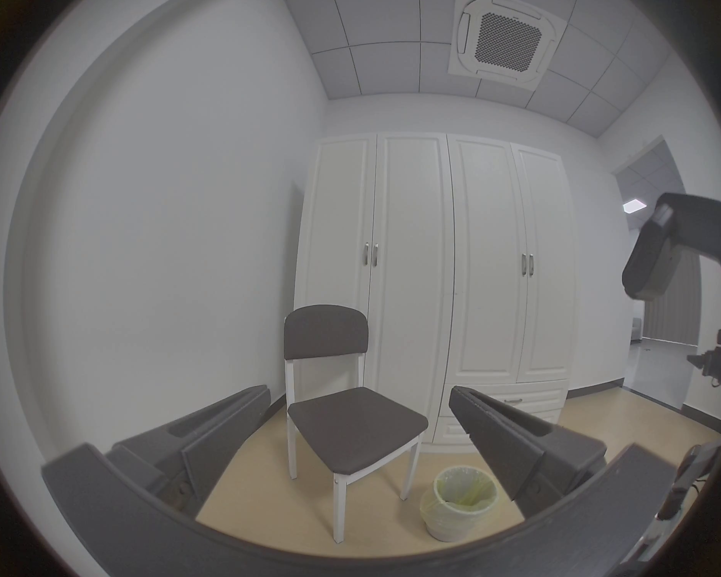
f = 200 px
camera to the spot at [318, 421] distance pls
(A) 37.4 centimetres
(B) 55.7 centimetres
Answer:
B
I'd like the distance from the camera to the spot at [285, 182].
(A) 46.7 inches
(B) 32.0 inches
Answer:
A
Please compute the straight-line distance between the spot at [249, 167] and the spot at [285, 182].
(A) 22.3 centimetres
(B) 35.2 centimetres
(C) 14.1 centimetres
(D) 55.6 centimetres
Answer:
B
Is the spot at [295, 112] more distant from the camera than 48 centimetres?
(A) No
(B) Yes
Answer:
B
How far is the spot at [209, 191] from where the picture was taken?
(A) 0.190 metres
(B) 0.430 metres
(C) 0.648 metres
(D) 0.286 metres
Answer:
C
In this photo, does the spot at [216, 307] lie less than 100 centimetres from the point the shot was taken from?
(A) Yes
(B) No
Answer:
A
